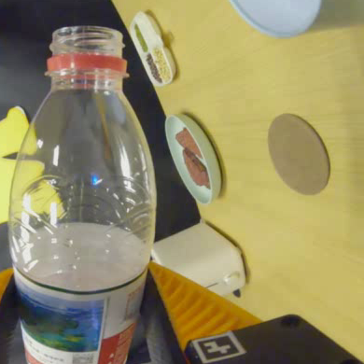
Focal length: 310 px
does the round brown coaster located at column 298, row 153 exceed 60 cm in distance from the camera no
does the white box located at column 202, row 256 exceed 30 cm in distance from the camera yes
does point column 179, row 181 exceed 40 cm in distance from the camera yes
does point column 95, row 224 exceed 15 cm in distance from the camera no
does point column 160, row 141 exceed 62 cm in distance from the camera yes
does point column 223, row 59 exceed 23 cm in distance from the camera yes
